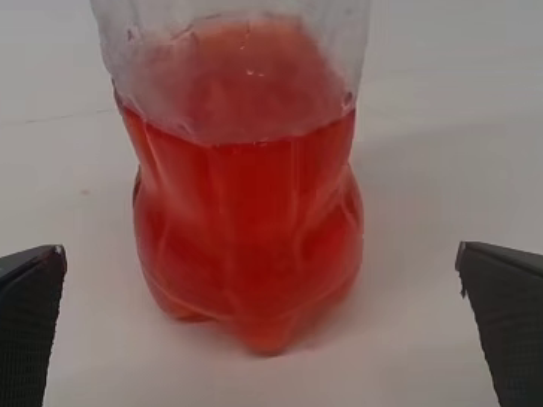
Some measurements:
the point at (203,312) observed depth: 14.8 cm
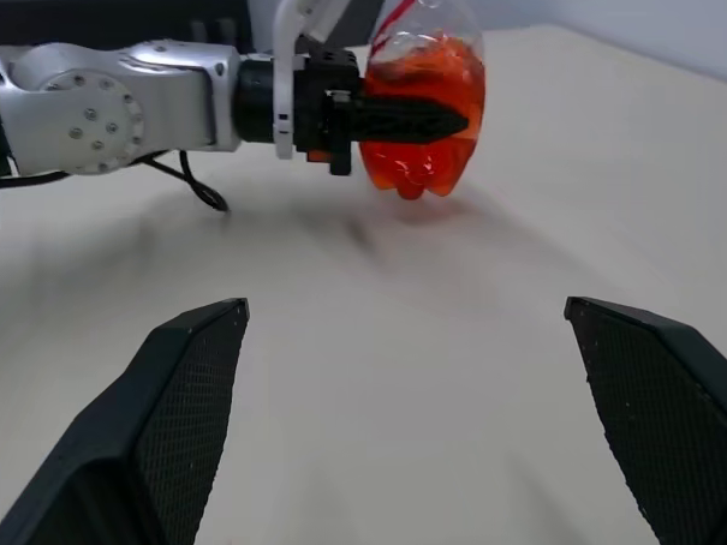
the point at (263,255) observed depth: 31.9 cm
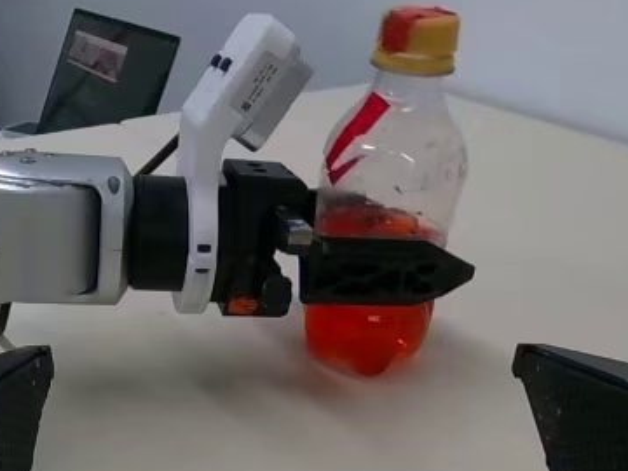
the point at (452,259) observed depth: 29.7 cm
